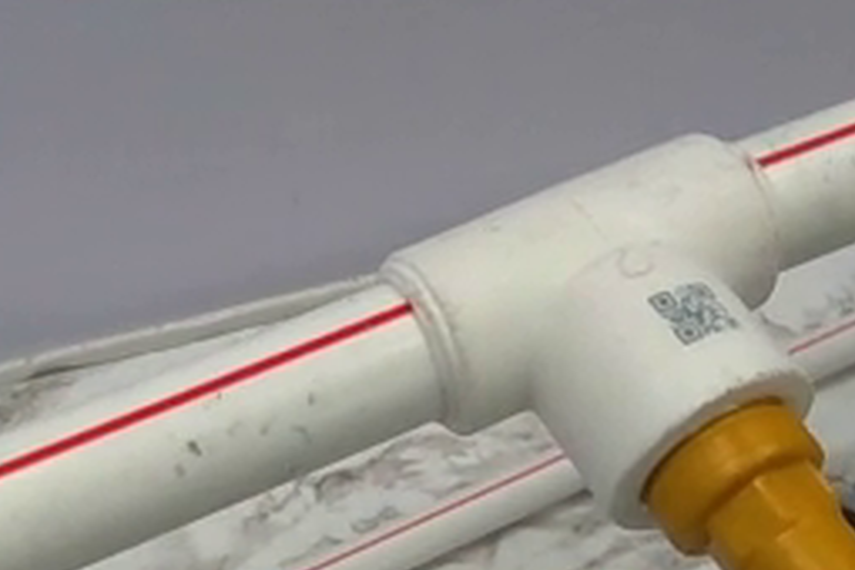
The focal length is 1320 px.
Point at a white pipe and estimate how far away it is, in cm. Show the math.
Position in the image: (112, 474)
Edges: (154, 381), (207, 511)
Size in the image = √((207 - 154)² + (511 - 381)²) = 140 px
Real size ≈ 2.2 cm
Depth = focal length × real size / size in the image = 1320 × 2.2 / 140 = 20.7 cm
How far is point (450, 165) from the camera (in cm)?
72.9
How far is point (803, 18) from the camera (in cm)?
70.8
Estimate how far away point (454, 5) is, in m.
0.647
